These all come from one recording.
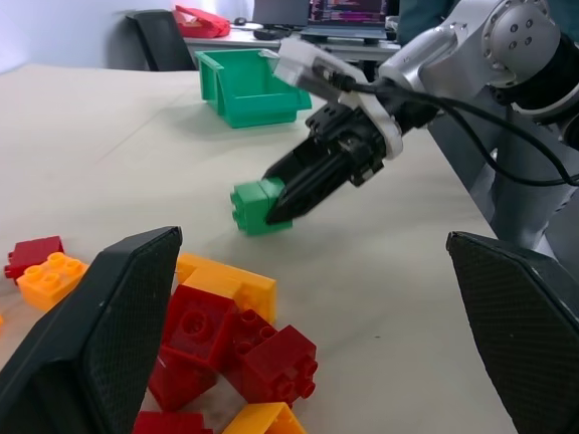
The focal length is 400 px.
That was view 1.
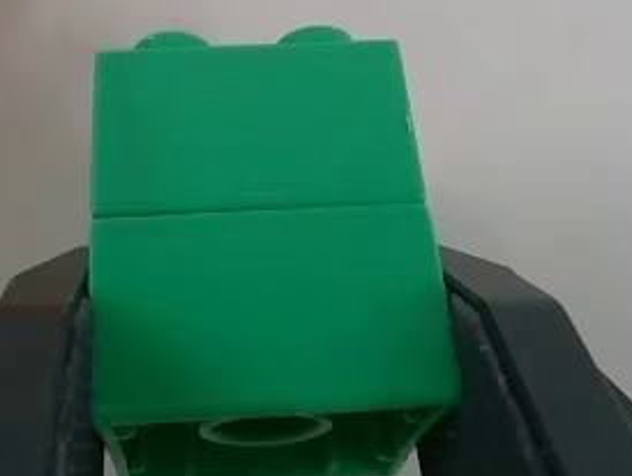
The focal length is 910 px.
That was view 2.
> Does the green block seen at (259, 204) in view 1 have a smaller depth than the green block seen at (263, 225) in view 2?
No
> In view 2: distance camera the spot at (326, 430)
About 8.6 centimetres
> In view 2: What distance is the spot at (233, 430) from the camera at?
About 8.5 centimetres
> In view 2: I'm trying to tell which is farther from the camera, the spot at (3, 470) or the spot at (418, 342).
The spot at (418, 342)
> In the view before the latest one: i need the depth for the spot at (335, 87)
About 28.7 centimetres
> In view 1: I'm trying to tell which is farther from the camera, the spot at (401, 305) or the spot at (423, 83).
The spot at (423, 83)
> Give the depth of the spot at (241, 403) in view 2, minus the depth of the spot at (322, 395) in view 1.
-10.8 centimetres
